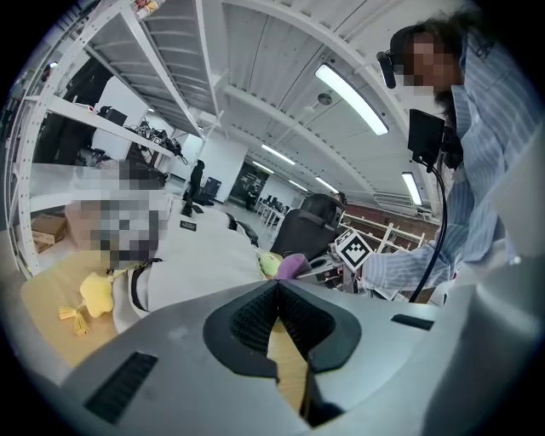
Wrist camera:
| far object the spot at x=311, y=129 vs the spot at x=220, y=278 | The spot at x=311, y=129 |
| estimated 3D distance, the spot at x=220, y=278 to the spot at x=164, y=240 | 15cm |
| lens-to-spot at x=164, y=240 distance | 23cm |
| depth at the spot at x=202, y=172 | 211cm |
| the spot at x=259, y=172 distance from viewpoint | 469cm |
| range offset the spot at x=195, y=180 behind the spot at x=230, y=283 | 189cm |
